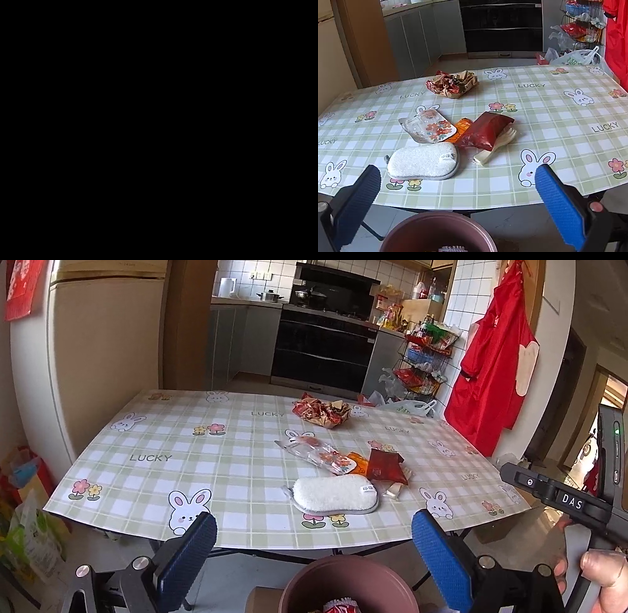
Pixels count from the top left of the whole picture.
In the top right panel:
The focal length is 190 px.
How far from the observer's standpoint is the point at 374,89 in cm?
74.9

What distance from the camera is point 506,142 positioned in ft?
1.345

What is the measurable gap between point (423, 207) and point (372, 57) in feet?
3.168

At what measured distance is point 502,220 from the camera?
2.455ft

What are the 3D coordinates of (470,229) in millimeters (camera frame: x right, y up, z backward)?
(-1, -237, -397)

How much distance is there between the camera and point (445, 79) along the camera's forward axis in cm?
59.5

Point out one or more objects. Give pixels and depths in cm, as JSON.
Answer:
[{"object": "tabletop", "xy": [568, 131], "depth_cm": 42.4}, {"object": "bin", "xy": [393, 238], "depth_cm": 36.5}]

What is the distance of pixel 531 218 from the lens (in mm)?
736

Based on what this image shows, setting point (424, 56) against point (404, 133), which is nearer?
point (404, 133)

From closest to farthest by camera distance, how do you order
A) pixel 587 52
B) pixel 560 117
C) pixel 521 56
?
pixel 560 117 → pixel 587 52 → pixel 521 56

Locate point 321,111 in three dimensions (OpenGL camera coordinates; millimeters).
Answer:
(-698, 52, -690)

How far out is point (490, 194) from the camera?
12.84 inches

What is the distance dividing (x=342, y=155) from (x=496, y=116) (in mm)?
422

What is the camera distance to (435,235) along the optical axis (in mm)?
440

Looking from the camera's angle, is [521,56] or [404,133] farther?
[521,56]

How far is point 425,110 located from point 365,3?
0.827 metres

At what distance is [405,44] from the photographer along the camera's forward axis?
1.445m

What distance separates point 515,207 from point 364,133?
0.451 meters
